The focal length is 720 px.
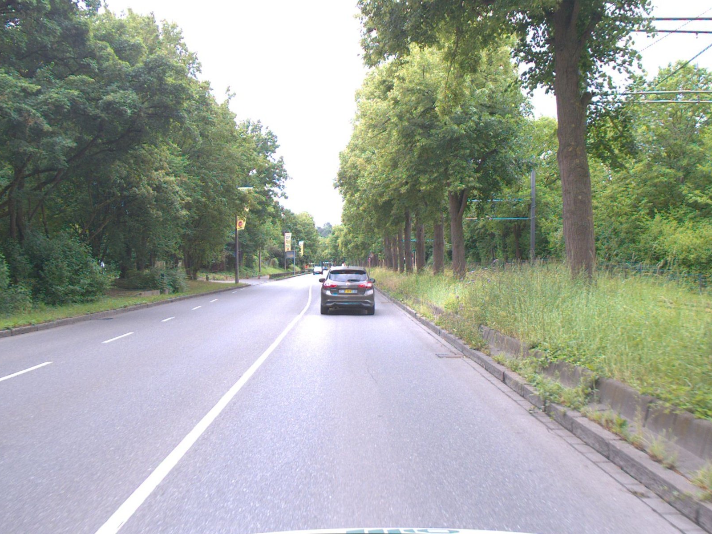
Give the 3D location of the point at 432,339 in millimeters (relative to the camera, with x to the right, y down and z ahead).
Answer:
(1652, 1501, 15531)

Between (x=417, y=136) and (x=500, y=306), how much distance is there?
14.7m

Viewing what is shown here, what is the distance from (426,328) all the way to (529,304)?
287 inches

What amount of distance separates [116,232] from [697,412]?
107 ft

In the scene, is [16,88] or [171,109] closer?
[16,88]

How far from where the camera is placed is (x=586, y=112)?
15.9 meters

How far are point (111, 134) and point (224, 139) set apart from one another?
79.9ft

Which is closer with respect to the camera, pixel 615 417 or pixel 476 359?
pixel 615 417

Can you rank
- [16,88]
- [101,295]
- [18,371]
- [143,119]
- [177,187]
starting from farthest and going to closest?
[177,187], [101,295], [143,119], [16,88], [18,371]

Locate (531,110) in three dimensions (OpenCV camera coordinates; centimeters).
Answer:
(694, -590, 2837)

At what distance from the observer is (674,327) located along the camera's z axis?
7.73m

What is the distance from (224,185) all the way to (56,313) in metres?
22.9

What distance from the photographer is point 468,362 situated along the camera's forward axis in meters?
11.8

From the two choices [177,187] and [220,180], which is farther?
[220,180]

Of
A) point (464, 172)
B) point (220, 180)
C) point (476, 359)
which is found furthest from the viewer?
point (220, 180)

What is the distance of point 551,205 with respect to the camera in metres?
69.8

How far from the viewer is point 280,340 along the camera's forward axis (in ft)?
49.9

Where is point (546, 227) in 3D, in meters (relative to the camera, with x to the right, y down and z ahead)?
(17.96, -3.58, 67.35)

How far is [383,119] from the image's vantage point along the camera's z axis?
92.1 ft

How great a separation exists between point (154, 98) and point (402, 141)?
9.91 metres

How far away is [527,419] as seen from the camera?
24.0ft

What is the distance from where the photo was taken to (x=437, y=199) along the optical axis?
33.8m

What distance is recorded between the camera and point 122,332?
17972 millimetres
